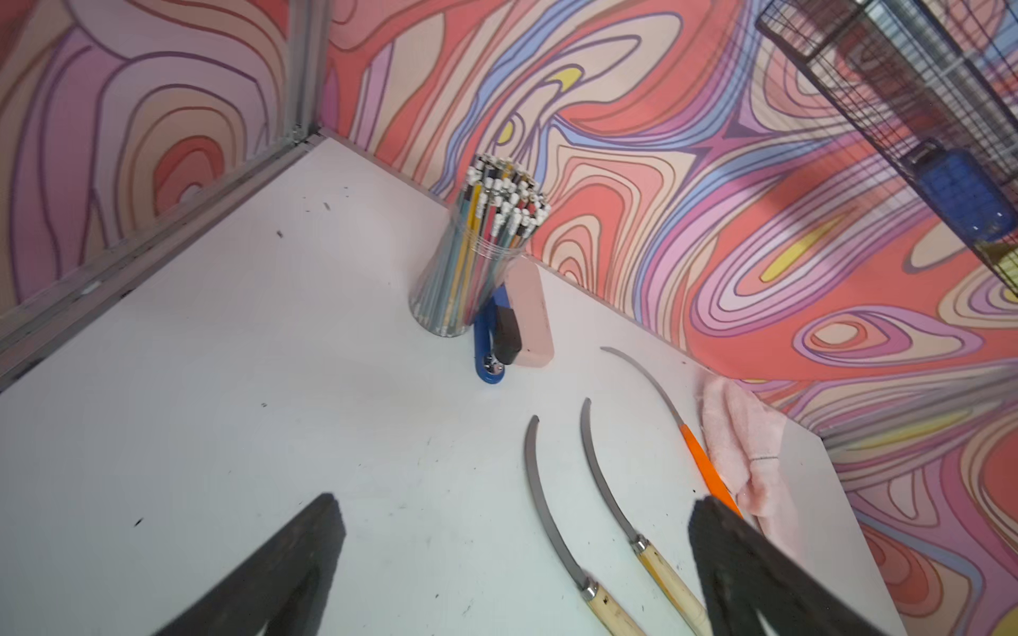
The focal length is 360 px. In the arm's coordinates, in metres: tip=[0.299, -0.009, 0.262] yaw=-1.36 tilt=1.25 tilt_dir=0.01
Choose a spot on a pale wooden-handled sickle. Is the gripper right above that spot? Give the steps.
Pale wooden-handled sickle: pixel (687, 603)
Where the gripper would land: (333, 599)
Offset right in the picture ~ 0.357 m
Offset up in the picture ~ 0.007 m
Picture right, in the arm's axes = (cos(yaw), sin(yaw)) = (cos(-1.36), sin(-1.36)) = (0.209, -0.978)
Picture up, in the arm's axes = (-sin(yaw), cos(yaw)) = (0.978, 0.209)
Move = offset right * picture right + offset up * picture up = 0.357 * (0.209, -0.978) + 0.007 * (0.978, 0.209) = (0.081, -0.348) m
Target = tip + move = (0.299, -0.009) + (0.081, -0.348) = (0.380, -0.357) m
Distance to move = sqrt(0.081**2 + (-0.348)**2) = 0.357 m
Lined up (within 0.02 m)? 0.357 >= 0.02, so no
